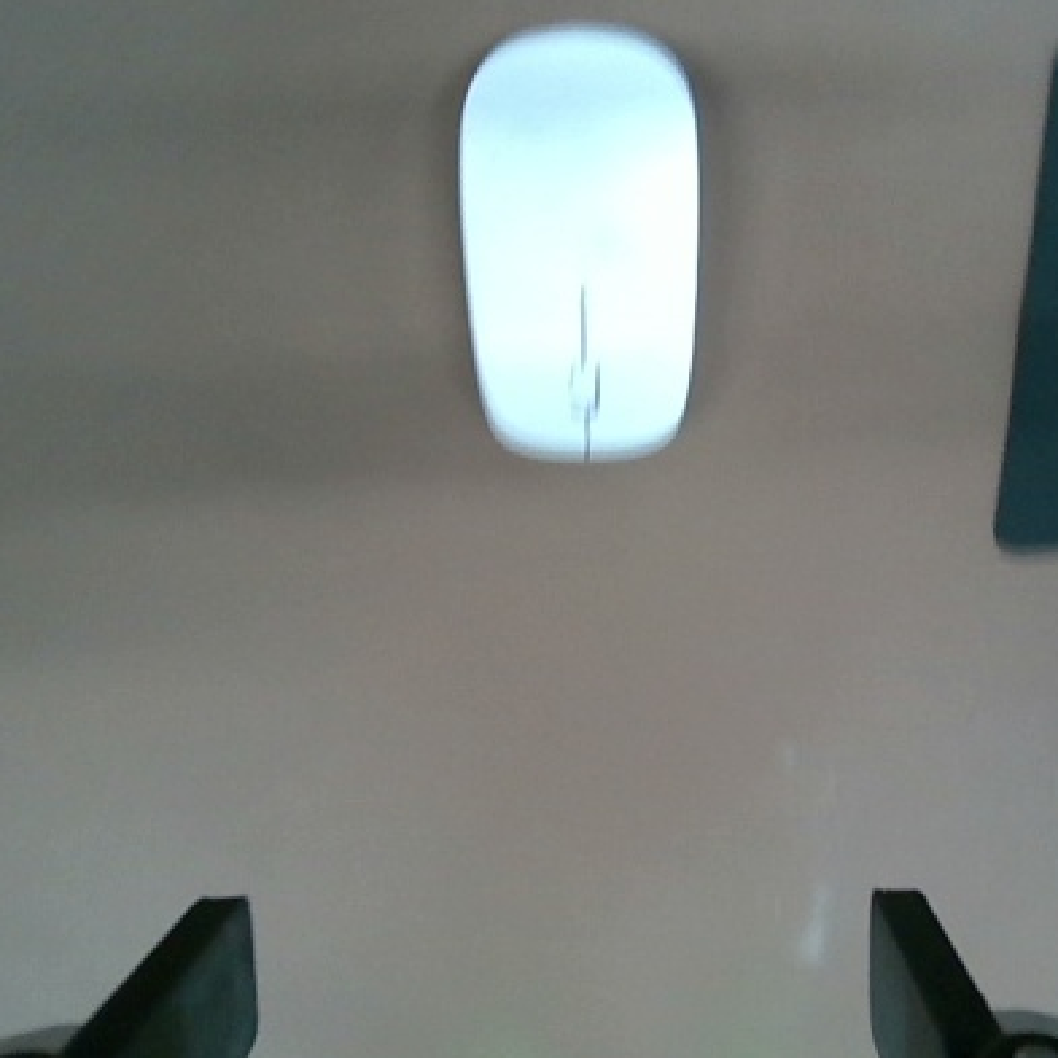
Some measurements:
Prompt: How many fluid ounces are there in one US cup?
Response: 8 fluid ounces

Prompt: The mouse at pixel 580,243: how wide? Reply in plain English.
Response: Something like 2.4 in.

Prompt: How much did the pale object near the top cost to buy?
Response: I can't tell its price from a photo.

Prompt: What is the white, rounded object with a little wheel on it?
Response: A computer mouse

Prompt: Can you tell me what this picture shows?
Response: A view down onto a plain greyish-brown surface with a white computer mouse near the top, part of a dark flat object at the right edge, and two dark gripper fingers at the bottom corners.

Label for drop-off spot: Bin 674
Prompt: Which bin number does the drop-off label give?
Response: Bin 674

